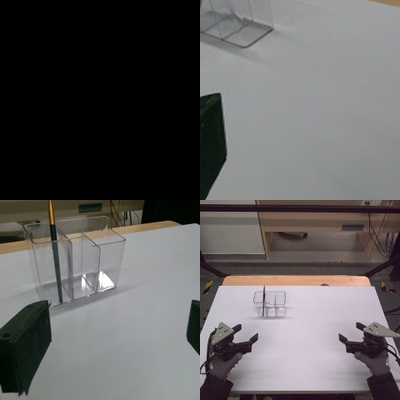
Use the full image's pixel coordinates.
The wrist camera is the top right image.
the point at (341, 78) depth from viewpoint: 31.4 cm
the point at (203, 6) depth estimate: 37.3 cm
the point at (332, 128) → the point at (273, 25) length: 20.5 cm
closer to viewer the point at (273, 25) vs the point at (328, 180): the point at (328, 180)
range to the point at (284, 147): 25.5 cm
